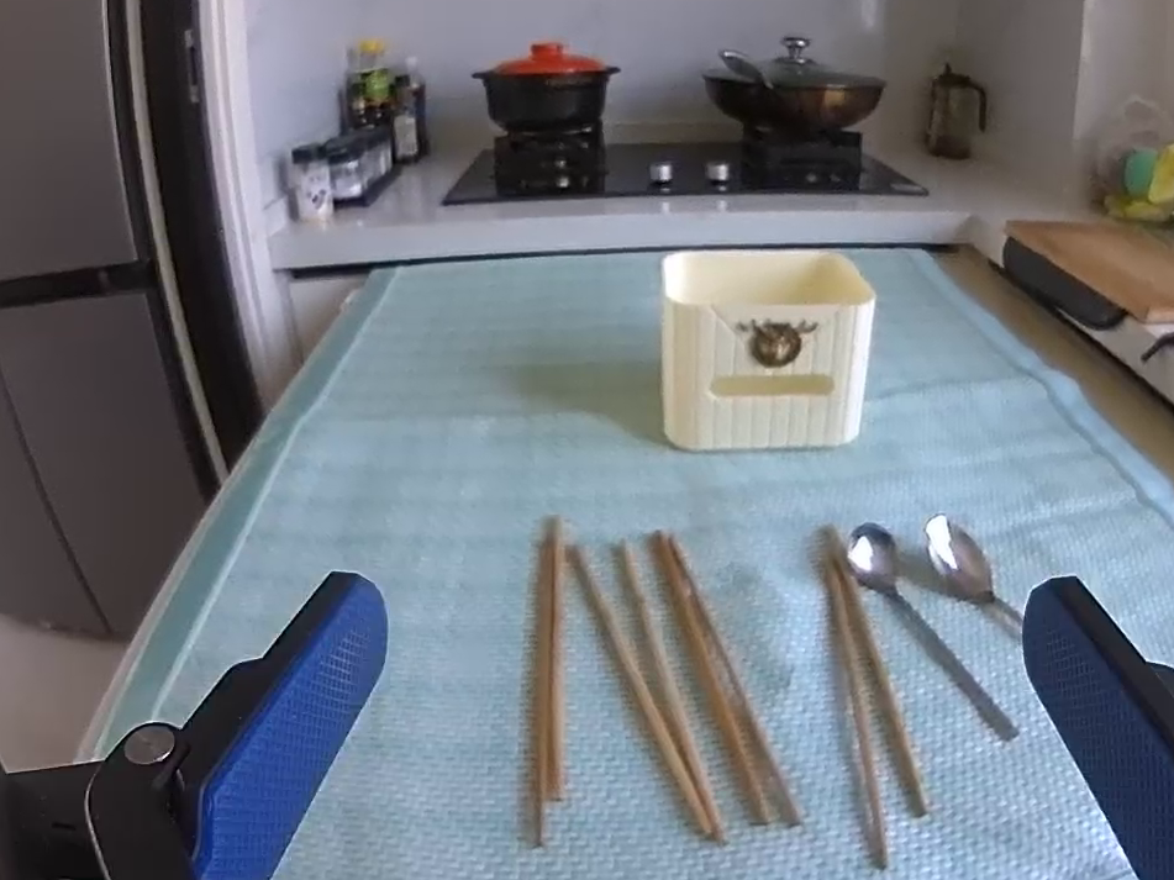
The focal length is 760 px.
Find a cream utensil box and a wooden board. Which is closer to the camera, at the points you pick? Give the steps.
Cream utensil box: pixel (764, 341), depth: about 55.7 cm
Wooden board: pixel (1141, 274), depth: about 77.3 cm
Depths: 55.7 < 77.3
Closer: cream utensil box
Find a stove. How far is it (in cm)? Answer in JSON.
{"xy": [524, 162], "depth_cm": 117.6}
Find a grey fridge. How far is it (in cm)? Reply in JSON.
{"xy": [78, 385], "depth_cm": 91.9}
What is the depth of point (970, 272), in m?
1.000
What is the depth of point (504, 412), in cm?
64.6
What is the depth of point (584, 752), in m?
0.343
